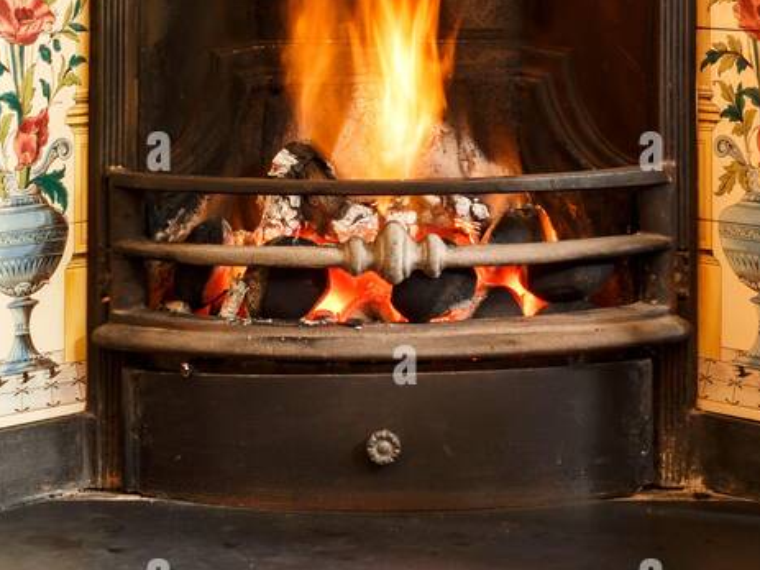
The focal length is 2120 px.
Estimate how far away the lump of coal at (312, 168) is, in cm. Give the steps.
Edges: (278, 150), (337, 218)
Real size ≈ 12.5 cm
Size in pixels = √((337 − 278)² + (218 − 150)²) = 90 px
Depth = focal length × real size ÷ size in pixels = 2120 × 12.5 ÷ 90 = 294.4 cm
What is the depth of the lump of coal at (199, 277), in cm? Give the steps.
Edges: (209, 215), (195, 312)
Real size ≈ 13.4 cm
Size in pixels = √((209 − 195)² + (312 − 215)²) = 98 px
Depth = focal length × real size ÷ size in pixels = 2120 × 13.4 ÷ 98 = 289.9 cm
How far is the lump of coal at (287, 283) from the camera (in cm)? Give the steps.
Edges: (291, 239), (291, 321)
Real size ≈ 10.9 cm
Size in pixels = 321 − 239 = 82 px
Depth = focal length × real size ÷ size in pixels = 2120 × 10.9 ÷ 82 = 281.8 cm
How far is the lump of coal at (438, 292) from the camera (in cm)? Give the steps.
Edges: (391, 298), (474, 294)
Real size ≈ 10.9 cm
Size in pixels = √((474 − 391)² + (298 − 294)²) = 83 px
Depth = focal length × real size ÷ size in pixels = 2120 × 10.9 ÷ 83 = 278.4 cm
